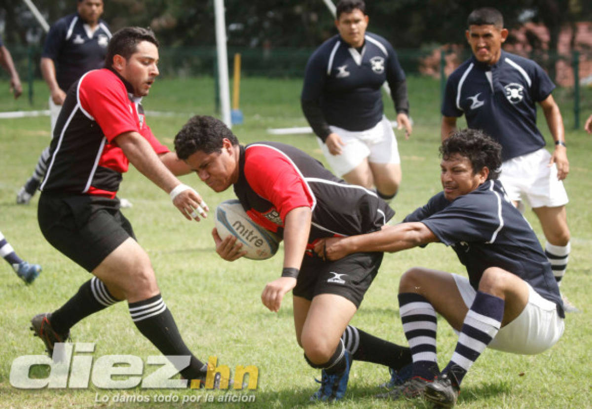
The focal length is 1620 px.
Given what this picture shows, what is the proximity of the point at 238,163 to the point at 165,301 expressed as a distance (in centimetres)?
414

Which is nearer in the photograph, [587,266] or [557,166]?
[557,166]

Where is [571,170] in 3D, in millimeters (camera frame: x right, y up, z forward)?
(4404, 548, 25922)

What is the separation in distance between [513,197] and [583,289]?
1.17 metres

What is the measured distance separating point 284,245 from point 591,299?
17.0 feet

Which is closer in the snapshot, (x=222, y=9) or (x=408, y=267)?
(x=408, y=267)

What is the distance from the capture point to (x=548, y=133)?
3303cm

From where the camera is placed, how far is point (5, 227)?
17.5 metres

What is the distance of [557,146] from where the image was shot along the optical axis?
1215 centimetres

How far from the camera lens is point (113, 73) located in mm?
8531

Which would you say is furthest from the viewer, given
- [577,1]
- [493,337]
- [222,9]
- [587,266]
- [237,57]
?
[577,1]

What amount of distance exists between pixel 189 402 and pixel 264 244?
2.97 feet

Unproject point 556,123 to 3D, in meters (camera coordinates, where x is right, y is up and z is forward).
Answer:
(1.95, 0.61, 12.18)

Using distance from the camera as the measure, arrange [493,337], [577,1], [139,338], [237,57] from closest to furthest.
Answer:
[493,337], [139,338], [237,57], [577,1]

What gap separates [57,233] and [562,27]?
160 ft

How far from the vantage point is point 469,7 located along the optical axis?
2168 inches

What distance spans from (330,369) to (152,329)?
3.19ft

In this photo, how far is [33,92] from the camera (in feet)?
143

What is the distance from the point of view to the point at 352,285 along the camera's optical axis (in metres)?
8.23

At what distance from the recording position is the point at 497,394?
8391 mm

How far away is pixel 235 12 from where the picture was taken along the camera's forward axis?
64.4m

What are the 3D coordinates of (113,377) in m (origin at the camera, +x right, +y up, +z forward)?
(-1.03, -0.98, 9.13)

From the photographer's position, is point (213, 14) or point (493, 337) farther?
point (213, 14)
